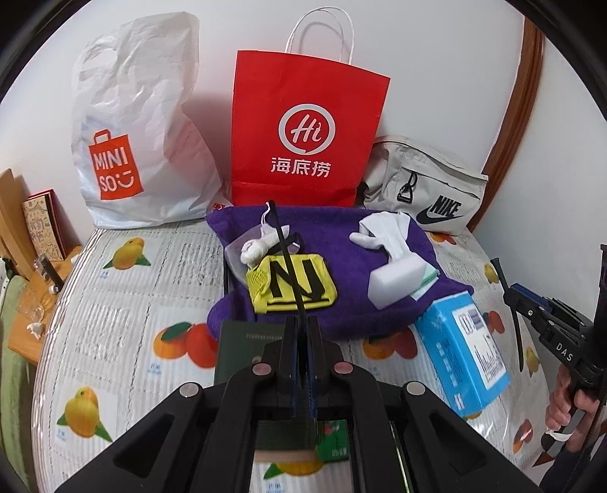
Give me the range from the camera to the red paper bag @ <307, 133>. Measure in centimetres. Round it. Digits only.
31
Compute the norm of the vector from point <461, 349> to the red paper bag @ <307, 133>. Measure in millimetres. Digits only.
358
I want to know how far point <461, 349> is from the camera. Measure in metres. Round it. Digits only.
0.21
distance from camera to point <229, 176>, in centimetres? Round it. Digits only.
38
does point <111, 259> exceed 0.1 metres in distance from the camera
Yes.
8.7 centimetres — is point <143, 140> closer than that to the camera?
No.
